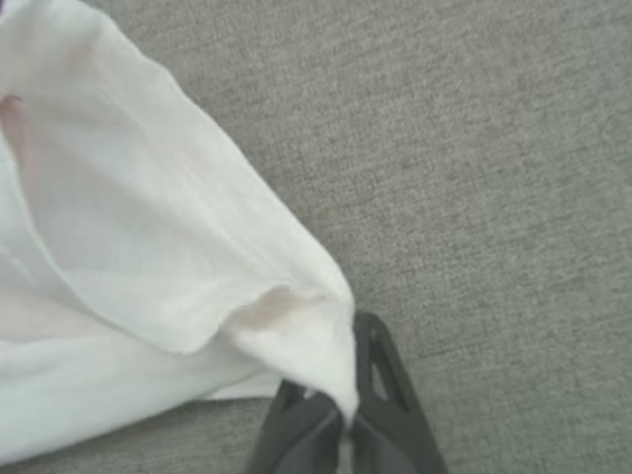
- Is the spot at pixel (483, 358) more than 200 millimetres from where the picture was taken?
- no
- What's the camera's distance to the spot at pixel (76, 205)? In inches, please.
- about 5.5 inches
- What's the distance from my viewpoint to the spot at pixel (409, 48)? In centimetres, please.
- about 13.8 centimetres
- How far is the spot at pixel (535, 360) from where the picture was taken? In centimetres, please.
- about 11.9 centimetres
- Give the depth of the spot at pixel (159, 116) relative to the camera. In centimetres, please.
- about 13.9 centimetres
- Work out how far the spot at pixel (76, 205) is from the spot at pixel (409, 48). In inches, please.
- about 3.6 inches
